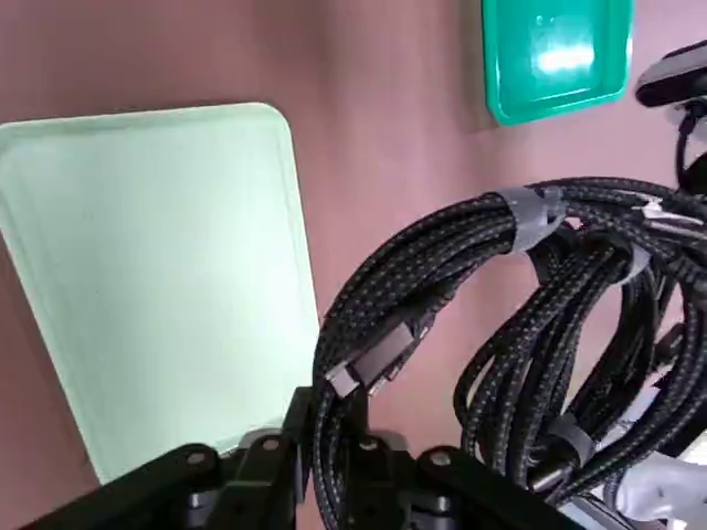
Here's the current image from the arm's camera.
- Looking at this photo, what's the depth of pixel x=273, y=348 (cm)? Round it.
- 51 centimeters
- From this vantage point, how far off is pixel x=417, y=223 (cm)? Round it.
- 14 centimeters
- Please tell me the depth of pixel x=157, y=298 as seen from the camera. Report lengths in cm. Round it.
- 43 centimeters
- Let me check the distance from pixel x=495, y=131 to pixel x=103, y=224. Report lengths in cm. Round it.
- 50 centimeters
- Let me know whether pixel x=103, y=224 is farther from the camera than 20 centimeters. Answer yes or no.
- Yes
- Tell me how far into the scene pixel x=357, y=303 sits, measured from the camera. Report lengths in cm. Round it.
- 14 centimeters
